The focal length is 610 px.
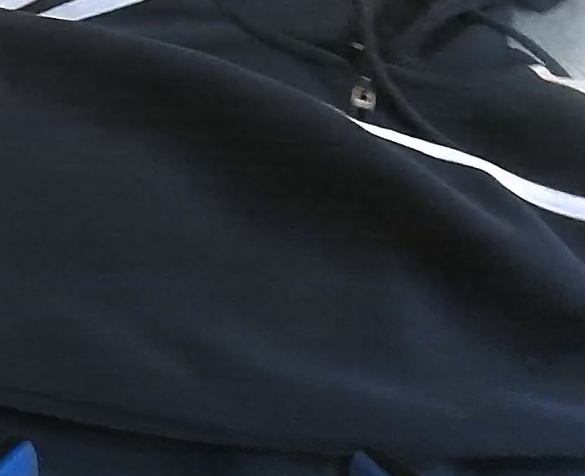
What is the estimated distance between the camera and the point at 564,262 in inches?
10.21

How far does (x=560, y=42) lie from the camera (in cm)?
39.9

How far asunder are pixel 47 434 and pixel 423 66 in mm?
248

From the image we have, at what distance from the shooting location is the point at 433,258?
25.3 cm

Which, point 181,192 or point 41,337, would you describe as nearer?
point 41,337

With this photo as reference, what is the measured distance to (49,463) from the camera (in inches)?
7.44

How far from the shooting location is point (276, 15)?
1.032ft

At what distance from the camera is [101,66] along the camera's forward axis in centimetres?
27.3

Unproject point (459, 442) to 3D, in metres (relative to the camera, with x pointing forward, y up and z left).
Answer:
(0.222, -0.075, -0.066)

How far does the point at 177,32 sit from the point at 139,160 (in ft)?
0.28

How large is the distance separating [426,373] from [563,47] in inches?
11.23

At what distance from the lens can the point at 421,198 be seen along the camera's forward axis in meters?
0.25

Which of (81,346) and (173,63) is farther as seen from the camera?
(173,63)

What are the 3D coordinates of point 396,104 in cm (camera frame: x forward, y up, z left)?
(29.9, 6.6, -5.2)

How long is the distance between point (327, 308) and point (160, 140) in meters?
0.10

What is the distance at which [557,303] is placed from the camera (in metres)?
0.25

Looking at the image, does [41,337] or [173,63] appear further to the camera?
[173,63]
